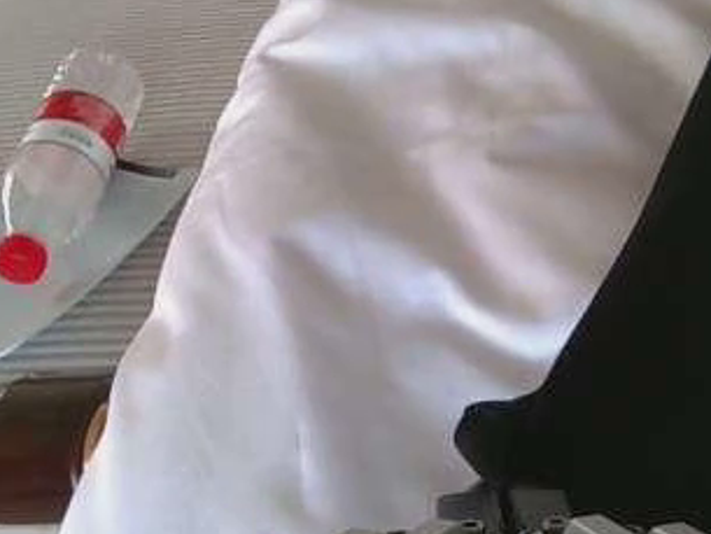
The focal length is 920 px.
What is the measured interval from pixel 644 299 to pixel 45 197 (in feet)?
1.50

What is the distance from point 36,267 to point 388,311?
361mm

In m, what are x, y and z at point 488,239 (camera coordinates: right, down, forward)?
(0.050, -0.010, 0.340)

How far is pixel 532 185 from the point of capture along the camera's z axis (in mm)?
351

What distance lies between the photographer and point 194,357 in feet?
1.11

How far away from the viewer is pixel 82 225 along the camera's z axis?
0.64 metres

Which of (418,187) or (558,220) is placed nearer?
(558,220)

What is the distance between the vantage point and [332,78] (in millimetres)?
443

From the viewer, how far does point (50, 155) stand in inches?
25.41

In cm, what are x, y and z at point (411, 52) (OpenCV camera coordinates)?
(2.7, -10.0, 43.4)

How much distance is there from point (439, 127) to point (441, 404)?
0.461 ft

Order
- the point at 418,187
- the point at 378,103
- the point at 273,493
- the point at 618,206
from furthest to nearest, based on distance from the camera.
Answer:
the point at 378,103, the point at 418,187, the point at 618,206, the point at 273,493

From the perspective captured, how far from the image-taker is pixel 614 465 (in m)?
0.25

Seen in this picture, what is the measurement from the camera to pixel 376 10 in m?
0.46

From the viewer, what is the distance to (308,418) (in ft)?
1.00

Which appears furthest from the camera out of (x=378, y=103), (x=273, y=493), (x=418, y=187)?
(x=378, y=103)

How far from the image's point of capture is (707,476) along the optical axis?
245 millimetres

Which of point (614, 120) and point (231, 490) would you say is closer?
point (231, 490)

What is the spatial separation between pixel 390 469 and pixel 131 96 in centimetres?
51.0

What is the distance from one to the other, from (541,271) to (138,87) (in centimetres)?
49.5

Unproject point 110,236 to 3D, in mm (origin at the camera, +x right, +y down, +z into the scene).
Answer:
(-164, -20, 642)

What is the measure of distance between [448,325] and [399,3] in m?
0.21

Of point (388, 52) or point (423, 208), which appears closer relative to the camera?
point (423, 208)
